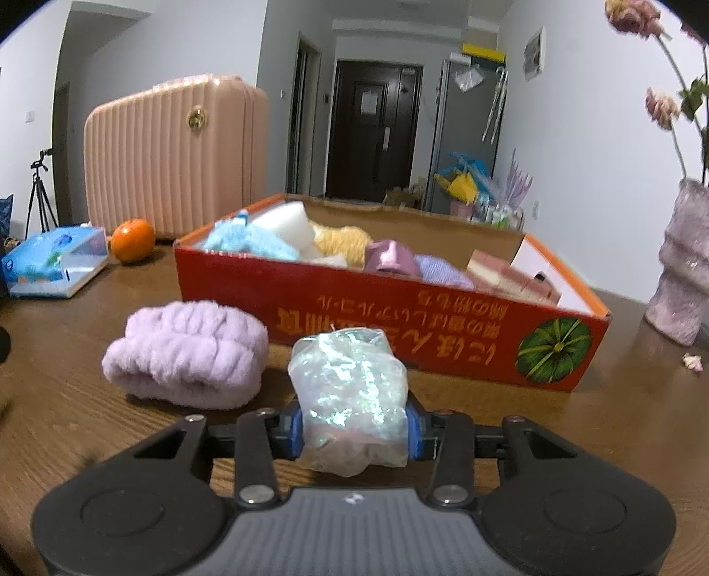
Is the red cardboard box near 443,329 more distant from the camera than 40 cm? No.
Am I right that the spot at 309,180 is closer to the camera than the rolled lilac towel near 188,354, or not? No.
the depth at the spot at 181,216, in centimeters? 38.8 cm.
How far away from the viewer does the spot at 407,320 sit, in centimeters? 21.1 cm.
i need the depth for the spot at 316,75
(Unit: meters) 3.102 m.
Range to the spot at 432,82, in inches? 137.4 in.
